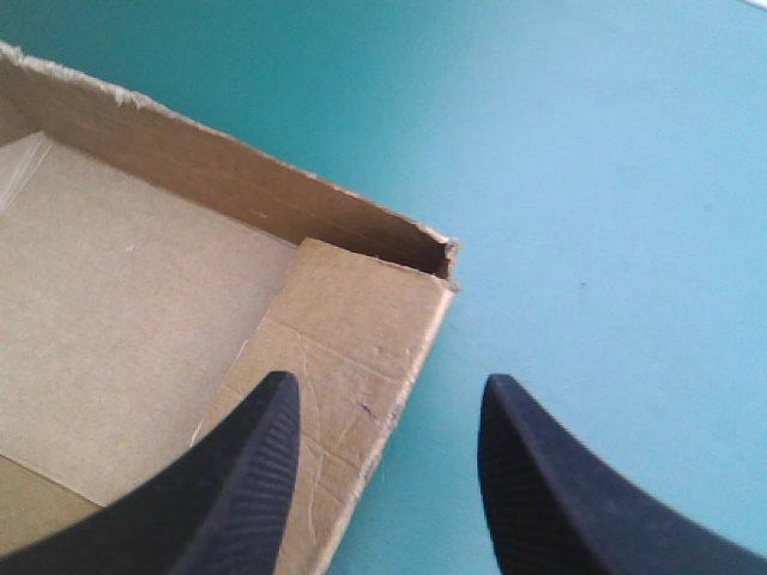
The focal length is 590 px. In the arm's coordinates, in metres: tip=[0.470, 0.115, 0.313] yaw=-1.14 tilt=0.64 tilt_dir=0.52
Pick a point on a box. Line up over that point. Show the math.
Box: at (180, 266)
Where the gripper would land: (403, 424)
Gap right in the image ≈ -0.126 m
Gap up in the image ≈ 0.082 m
Image right, in the arm's axes = (cos(yaw), sin(yaw)) = (cos(-1.14), sin(-1.14)) = (0.418, -0.909)
Image up, in the arm's axes = (-sin(yaw), cos(yaw)) = (0.909, 0.418)
Move = gap right × image right + gap up × image up = -0.126 × (0.418, -0.909) + 0.082 × (0.909, 0.418) = (0.022, 0.149) m
Goal = tip + move = (0.470, 0.115) + (0.022, 0.149) = (0.492, 0.264) m
Length of the move = √(0.022² + 0.149²) = 0.151 m
Already lined up (within 0.02 m)? 0.151 ≥ 0.02, so no
